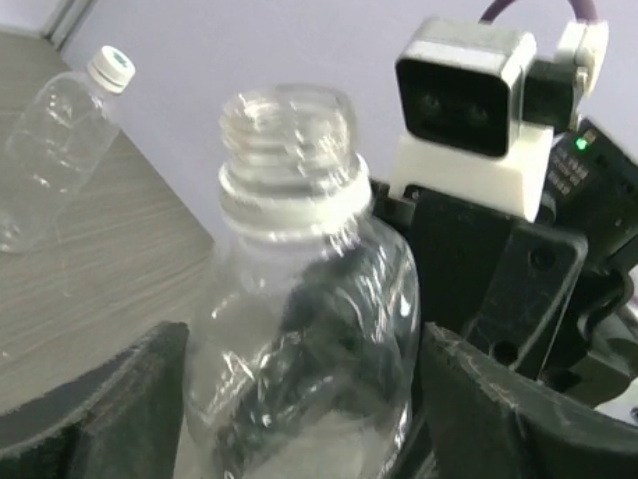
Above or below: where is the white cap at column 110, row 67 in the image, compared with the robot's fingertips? above
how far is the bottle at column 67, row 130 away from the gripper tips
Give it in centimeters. 37 centimeters
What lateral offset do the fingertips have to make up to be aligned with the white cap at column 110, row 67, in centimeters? 15 centimeters to the left
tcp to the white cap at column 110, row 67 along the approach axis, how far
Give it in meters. 0.30 meters
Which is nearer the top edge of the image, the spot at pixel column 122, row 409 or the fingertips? the fingertips
